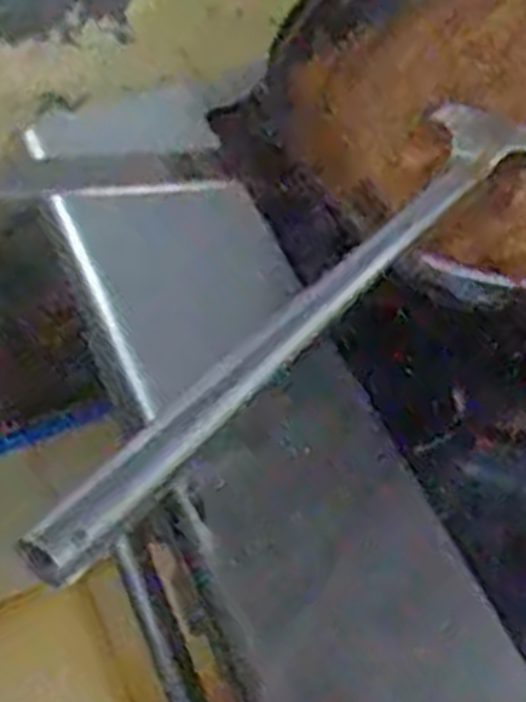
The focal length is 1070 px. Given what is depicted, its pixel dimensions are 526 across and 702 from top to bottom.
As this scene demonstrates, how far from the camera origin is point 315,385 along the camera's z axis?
18.17 inches

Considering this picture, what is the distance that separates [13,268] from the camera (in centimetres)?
47.8

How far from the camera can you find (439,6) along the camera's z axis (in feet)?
2.049

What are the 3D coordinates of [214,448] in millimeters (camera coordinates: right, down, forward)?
(-20, 42, 455)

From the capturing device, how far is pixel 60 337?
519 mm

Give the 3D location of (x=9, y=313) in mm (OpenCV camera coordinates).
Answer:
(-112, -16, 494)

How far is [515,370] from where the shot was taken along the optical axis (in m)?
0.500

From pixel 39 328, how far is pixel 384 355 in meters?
0.161

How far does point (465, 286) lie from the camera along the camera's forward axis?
46.4cm

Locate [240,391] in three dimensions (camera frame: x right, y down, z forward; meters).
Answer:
(-0.008, 0.016, 0.403)

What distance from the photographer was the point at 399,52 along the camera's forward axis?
0.602 m

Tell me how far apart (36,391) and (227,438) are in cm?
11.9

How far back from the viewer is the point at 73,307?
515 mm

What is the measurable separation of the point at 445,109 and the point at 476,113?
1.7 cm

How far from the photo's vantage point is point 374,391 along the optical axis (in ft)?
1.558

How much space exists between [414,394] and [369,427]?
0.084ft
